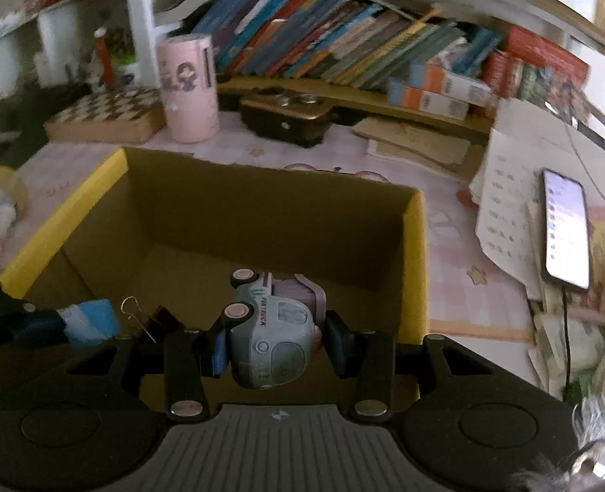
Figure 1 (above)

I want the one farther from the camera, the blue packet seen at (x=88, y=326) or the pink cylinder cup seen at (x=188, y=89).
the pink cylinder cup
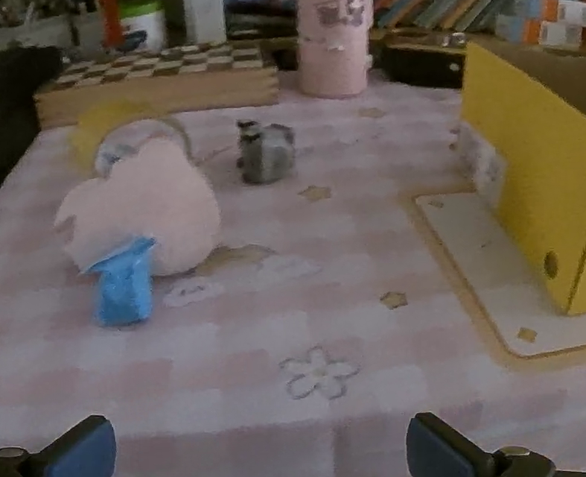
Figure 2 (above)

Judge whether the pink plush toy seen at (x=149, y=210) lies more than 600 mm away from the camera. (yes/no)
no
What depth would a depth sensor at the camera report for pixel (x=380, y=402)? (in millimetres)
266 mm
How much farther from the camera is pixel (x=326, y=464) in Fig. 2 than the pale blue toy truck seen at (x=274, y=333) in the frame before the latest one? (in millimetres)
167 mm
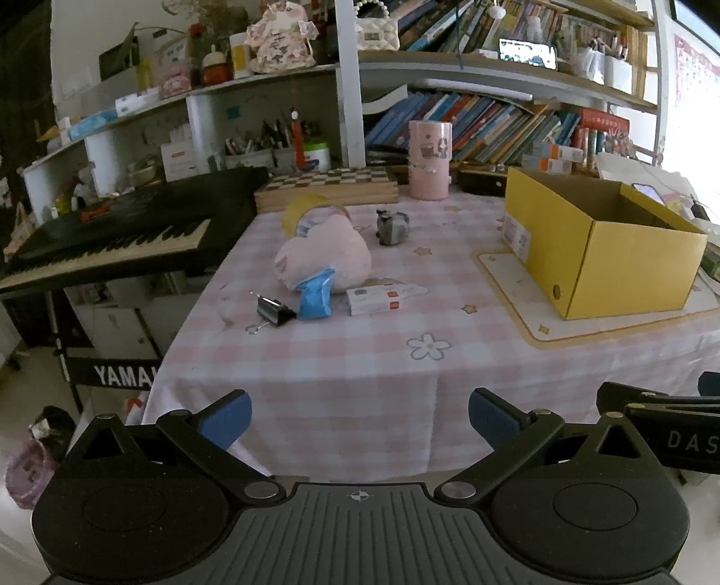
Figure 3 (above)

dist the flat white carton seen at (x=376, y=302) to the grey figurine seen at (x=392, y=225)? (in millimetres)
157 mm
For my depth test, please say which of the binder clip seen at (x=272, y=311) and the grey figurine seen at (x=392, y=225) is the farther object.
the grey figurine
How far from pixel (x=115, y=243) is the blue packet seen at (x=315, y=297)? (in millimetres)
556 mm
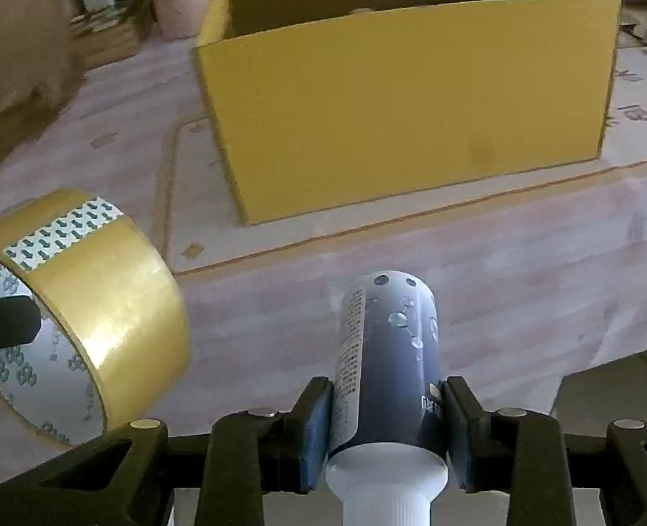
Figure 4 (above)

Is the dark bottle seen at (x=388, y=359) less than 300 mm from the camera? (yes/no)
yes
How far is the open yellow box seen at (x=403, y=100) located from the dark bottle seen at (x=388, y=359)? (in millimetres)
185 mm
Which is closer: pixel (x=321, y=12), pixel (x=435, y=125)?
pixel (x=435, y=125)
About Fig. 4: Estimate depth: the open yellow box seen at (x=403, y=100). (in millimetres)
275 mm
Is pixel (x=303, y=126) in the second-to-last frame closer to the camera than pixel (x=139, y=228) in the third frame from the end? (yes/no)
no
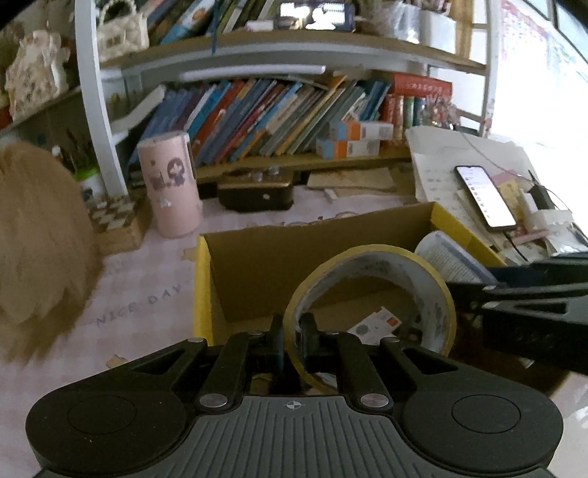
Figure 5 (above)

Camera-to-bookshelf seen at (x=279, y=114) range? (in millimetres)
550 mm
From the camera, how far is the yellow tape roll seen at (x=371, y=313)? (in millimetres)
290 mm
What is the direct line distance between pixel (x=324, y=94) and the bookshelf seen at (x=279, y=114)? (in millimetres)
112 mm
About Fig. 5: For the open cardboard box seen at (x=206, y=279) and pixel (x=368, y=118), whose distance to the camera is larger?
pixel (x=368, y=118)
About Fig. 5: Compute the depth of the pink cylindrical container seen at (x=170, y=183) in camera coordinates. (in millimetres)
371 mm
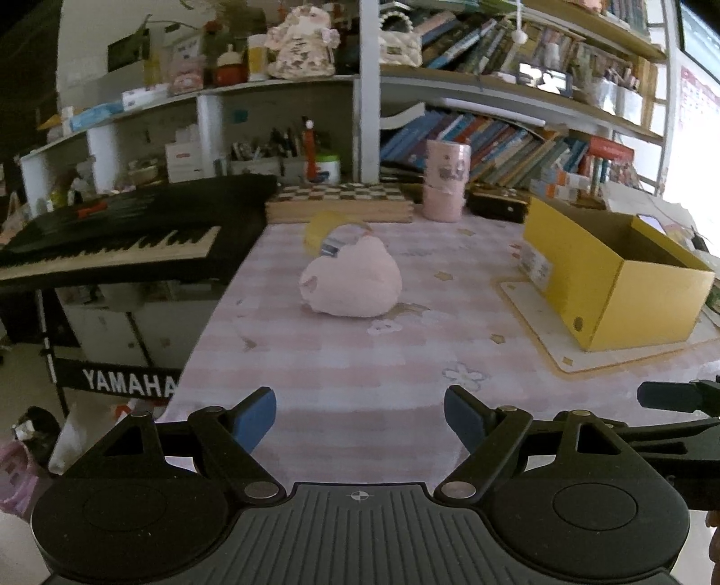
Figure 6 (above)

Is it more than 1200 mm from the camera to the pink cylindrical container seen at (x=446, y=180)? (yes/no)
no
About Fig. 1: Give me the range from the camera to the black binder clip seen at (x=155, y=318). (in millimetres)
227 mm
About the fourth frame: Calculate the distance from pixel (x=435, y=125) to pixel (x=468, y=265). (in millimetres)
80 mm
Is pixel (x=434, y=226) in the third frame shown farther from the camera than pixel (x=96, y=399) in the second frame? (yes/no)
yes
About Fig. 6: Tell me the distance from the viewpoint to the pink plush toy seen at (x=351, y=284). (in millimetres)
332 mm
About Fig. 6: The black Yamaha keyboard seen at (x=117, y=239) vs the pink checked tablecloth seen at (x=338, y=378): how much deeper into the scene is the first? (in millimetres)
268 mm
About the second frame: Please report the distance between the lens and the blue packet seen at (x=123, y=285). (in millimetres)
306 mm
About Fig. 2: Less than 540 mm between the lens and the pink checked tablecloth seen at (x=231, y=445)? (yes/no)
yes
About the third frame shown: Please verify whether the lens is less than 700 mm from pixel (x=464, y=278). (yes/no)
yes
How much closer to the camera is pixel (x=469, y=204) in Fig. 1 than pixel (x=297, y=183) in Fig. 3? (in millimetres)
265 mm
